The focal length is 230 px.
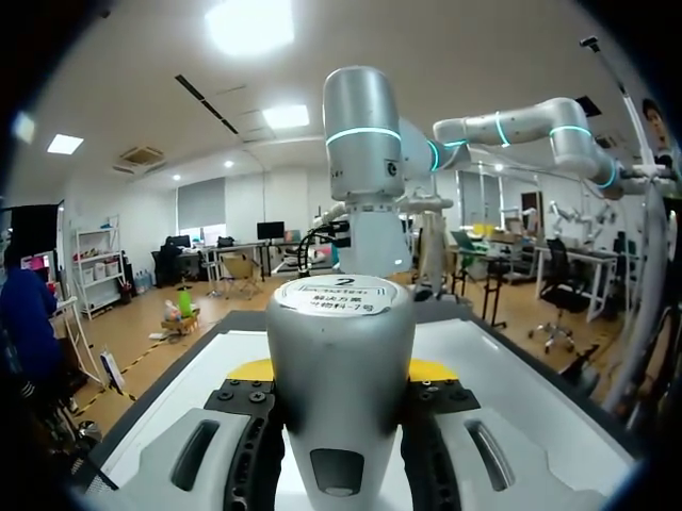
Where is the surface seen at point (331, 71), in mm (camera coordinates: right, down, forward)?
(-151, -1967, 1684)

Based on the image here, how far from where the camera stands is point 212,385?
0.27m

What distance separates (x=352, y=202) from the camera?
0.26 m

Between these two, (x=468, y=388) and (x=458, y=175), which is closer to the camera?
(x=468, y=388)

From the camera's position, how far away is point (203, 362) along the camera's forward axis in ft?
1.08

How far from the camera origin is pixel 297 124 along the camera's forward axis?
110.71 inches

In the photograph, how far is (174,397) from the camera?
0.22 m

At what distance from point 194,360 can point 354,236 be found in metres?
0.38

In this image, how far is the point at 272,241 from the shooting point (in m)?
4.64

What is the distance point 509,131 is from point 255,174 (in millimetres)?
5274

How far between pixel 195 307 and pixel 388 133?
2854 millimetres

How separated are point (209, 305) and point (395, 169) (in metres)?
3.51

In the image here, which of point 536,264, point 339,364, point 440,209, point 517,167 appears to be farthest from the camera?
point 517,167

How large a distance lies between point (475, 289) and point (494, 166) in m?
2.92

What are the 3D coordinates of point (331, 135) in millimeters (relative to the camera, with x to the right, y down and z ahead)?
(-18, -158, 246)

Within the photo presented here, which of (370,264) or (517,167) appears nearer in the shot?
(370,264)

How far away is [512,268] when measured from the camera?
10.971 ft

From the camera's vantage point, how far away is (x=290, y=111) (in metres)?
2.41

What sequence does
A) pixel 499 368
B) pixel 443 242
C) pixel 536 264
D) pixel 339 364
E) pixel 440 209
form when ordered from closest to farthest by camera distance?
1. pixel 339 364
2. pixel 499 368
3. pixel 440 209
4. pixel 443 242
5. pixel 536 264

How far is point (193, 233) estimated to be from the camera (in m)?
4.60

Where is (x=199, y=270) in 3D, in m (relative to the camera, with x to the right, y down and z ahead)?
(-3.322, 0.167, 4.331)

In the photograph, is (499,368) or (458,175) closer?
(499,368)

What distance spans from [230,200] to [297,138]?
2.42 metres
